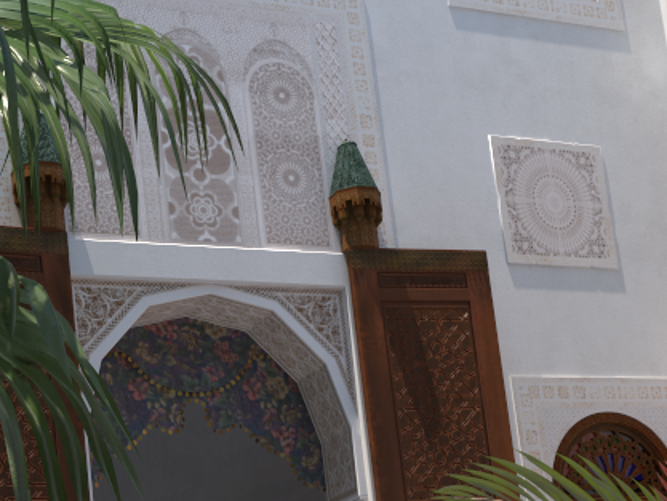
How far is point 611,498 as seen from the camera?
4.55 meters

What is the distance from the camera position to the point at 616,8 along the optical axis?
6465 mm

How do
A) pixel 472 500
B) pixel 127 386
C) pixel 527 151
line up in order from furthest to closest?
pixel 527 151 > pixel 127 386 > pixel 472 500

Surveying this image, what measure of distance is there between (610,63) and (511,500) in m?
2.14

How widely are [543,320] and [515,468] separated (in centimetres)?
118

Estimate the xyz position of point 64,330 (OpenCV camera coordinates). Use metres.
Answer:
(-0.61, 0.18, 3.21)

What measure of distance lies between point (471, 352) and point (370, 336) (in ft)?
1.37

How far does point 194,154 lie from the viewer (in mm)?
5253

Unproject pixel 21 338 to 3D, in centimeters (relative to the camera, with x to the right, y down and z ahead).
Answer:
(-76, 21, 343)

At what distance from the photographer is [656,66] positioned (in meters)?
6.47

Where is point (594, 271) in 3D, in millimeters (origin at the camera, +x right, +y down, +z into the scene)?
(1081, 92, 5909)

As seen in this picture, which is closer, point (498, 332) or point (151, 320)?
point (151, 320)

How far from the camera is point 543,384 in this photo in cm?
559

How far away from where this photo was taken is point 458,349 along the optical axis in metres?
5.34

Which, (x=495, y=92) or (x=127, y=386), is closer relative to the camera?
(x=127, y=386)

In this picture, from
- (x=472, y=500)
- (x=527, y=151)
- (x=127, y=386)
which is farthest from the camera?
(x=527, y=151)

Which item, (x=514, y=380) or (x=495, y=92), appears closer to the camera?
(x=514, y=380)

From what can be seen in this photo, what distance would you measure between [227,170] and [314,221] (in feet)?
1.24

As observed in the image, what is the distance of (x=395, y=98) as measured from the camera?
18.9ft

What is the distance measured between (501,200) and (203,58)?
1.33 meters

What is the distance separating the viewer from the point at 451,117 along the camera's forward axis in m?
5.86

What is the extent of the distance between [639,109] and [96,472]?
2.93 metres

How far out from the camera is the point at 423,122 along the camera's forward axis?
578cm
